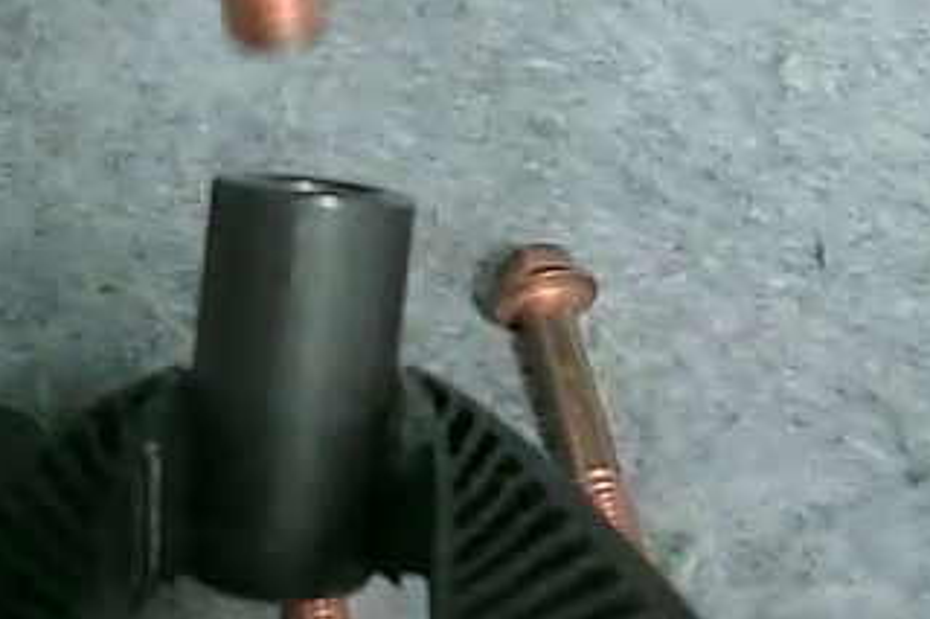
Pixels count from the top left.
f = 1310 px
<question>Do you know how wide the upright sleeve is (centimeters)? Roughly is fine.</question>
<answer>2 centimeters.</answer>
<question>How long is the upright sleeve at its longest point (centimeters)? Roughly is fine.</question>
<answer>4 centimeters.</answer>
